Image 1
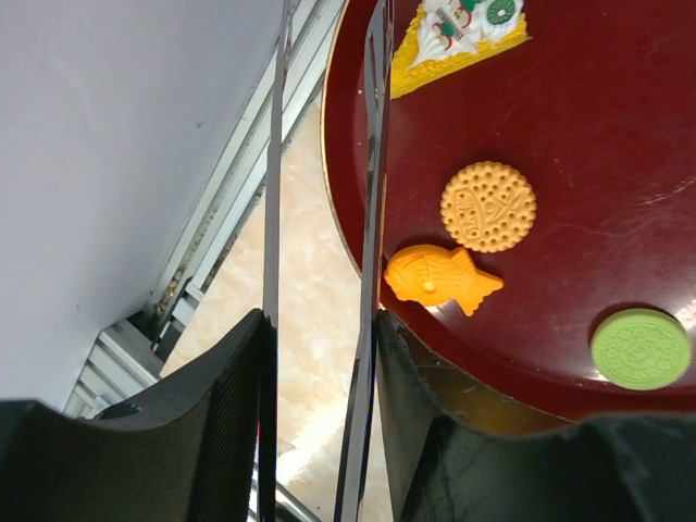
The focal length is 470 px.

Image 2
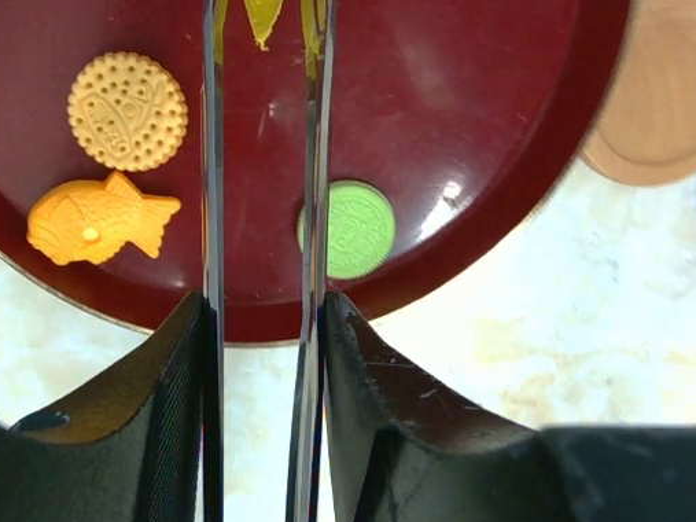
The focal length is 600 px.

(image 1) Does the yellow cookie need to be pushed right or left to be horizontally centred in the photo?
Left
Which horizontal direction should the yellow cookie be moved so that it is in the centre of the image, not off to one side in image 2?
Right
